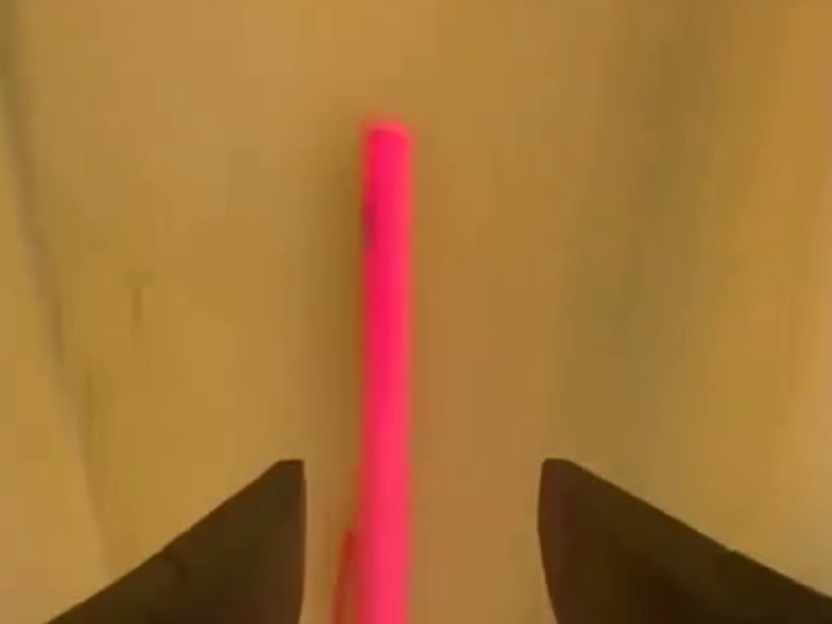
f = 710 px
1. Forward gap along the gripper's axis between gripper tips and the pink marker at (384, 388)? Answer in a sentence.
It's 4.8 cm.
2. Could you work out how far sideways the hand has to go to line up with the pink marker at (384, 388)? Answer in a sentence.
My estimate is 0.5 cm to the left.
